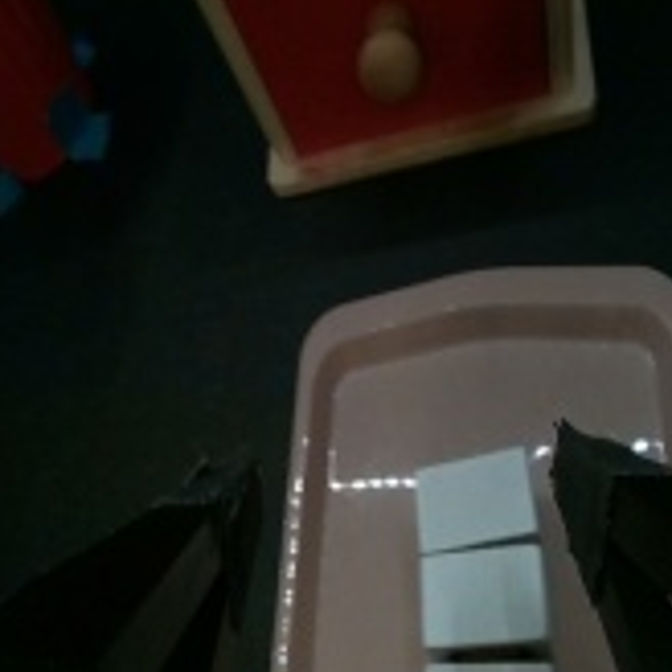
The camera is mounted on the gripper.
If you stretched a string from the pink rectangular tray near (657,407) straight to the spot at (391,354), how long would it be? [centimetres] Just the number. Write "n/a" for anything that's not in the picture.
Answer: 10.4
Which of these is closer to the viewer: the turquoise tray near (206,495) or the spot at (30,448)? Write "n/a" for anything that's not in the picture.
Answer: n/a
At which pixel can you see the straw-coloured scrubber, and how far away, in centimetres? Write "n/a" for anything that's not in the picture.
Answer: n/a
